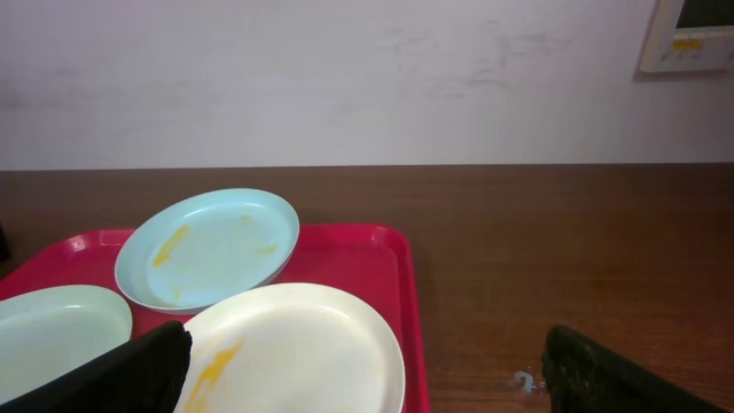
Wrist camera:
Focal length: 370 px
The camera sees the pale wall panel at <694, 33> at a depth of 48.3 cm.
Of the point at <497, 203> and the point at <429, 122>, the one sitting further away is the point at <429, 122>.
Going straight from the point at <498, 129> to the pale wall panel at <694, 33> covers 26.4 cm.
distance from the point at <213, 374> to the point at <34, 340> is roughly 18.1 cm
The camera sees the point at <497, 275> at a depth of 36.9 cm.
